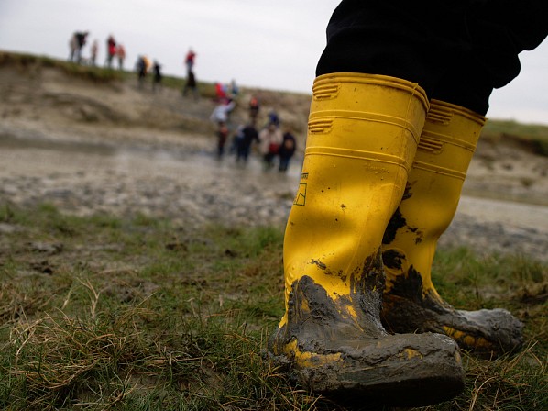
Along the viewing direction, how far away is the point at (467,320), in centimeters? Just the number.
92.6

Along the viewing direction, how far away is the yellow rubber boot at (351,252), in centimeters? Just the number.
87.8

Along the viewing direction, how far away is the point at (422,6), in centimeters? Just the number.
88.2

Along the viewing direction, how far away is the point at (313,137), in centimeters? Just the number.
89.3

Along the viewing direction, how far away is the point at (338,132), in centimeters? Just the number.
88.3

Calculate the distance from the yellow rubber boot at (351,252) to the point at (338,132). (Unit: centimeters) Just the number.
13.9

